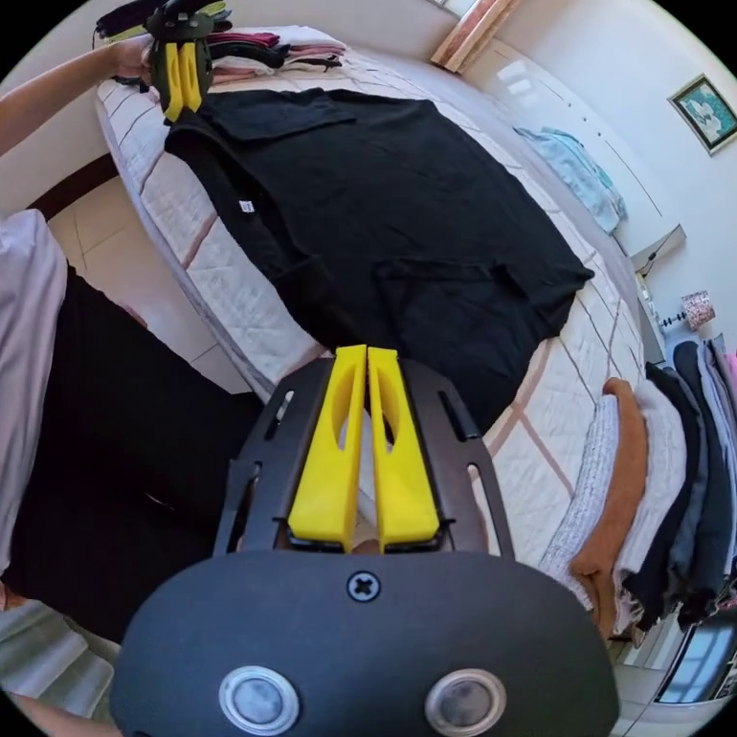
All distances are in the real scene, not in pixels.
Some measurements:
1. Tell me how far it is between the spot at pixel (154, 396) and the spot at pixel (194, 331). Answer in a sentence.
The distance is about 745 mm.
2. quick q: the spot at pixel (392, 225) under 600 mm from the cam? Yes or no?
yes
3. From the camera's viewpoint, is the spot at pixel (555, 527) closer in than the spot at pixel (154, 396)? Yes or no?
no
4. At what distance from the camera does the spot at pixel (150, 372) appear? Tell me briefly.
Maybe 242 mm.
